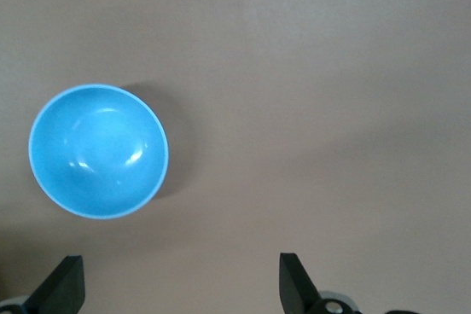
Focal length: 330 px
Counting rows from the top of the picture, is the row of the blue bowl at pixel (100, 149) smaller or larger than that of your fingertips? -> Smaller.
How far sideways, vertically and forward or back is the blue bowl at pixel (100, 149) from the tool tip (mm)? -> Left: 105 millimeters, up: 29 millimeters, forward: 206 millimeters.
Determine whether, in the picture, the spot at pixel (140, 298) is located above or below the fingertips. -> Below.
